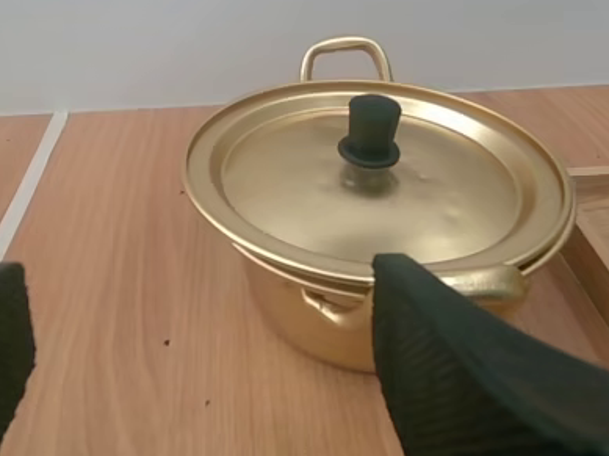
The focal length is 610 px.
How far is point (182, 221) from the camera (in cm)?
36.5
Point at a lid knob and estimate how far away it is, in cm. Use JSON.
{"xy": [368, 146], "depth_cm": 27.1}
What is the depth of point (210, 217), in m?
0.245
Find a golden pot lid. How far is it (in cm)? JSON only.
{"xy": [302, 170], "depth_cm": 27.6}
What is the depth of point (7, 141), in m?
0.453
